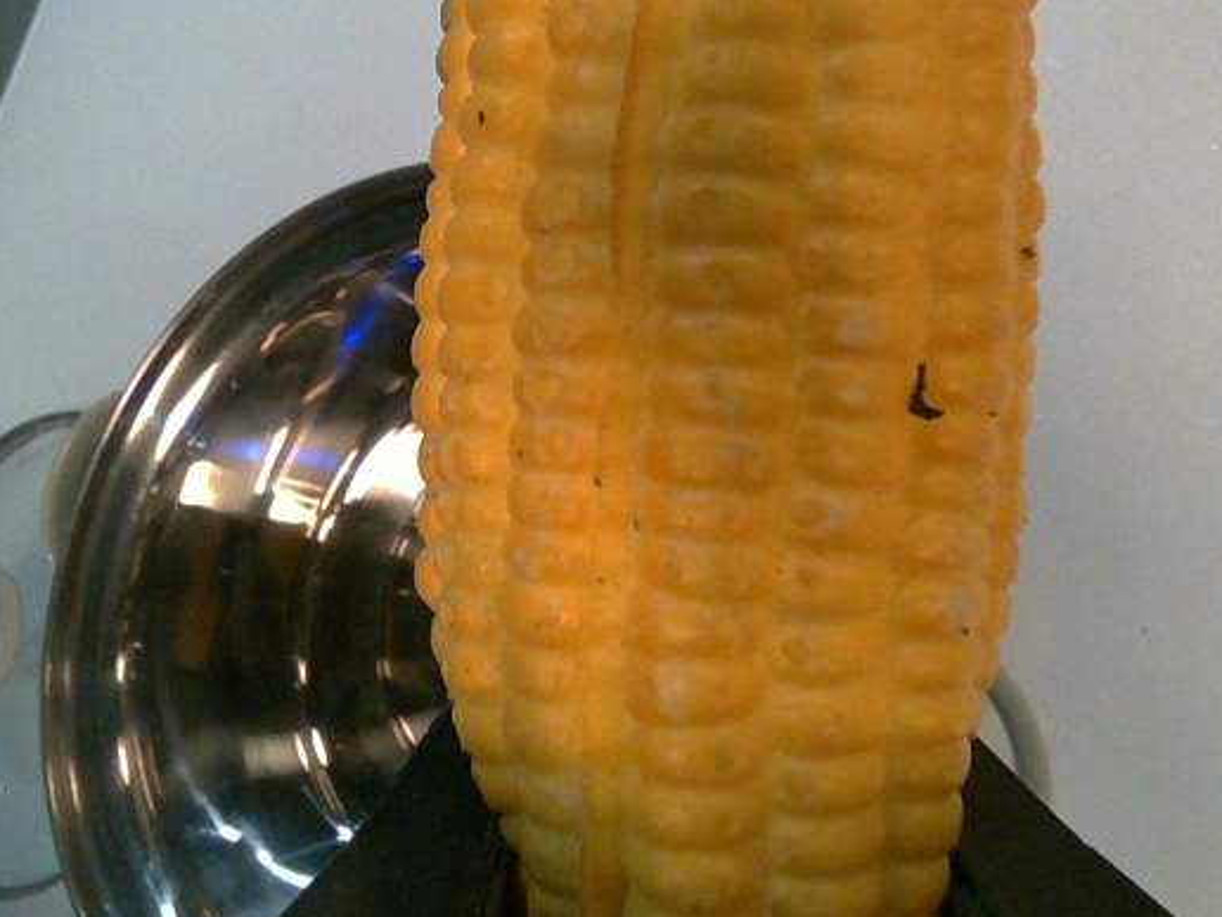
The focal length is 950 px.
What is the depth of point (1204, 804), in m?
0.270
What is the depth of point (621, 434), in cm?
6.4
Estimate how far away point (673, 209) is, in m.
0.062
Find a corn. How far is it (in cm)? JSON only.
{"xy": [725, 358], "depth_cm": 6.2}
